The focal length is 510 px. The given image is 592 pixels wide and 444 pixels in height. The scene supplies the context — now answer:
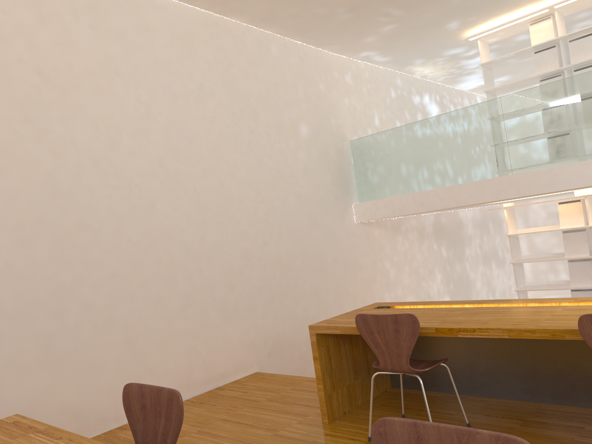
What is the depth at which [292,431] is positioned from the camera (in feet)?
10.1

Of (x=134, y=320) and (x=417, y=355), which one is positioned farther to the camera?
(x=134, y=320)

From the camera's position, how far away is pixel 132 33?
4.16m

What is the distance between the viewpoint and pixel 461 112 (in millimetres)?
5234

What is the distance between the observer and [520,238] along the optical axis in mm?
10025

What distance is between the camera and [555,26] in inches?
226

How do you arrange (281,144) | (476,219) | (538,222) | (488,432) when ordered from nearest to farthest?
(488,432), (281,144), (476,219), (538,222)

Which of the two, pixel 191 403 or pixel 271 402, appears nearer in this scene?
pixel 271 402

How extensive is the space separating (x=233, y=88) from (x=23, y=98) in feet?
6.41

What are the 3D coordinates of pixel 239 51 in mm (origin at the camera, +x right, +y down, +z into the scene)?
(-558, -1669, 5025)

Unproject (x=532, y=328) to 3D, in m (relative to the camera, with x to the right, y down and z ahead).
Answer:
(1.05, 0.47, 2.28)

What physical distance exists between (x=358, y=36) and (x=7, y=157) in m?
3.92

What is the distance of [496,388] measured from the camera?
3151 millimetres

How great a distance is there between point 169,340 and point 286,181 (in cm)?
205

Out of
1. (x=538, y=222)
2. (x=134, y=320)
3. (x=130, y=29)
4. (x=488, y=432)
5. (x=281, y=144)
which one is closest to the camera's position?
(x=488, y=432)

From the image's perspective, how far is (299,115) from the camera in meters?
5.58

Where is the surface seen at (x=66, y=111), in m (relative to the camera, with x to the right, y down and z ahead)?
(-1.65, -0.79, 3.67)

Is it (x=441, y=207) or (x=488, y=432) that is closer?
(x=488, y=432)

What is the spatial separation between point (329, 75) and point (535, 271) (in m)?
6.28

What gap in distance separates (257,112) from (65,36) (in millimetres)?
1906

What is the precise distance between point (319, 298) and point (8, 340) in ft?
9.95

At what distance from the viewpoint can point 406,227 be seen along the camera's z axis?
6938 millimetres

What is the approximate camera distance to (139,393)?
1896 mm
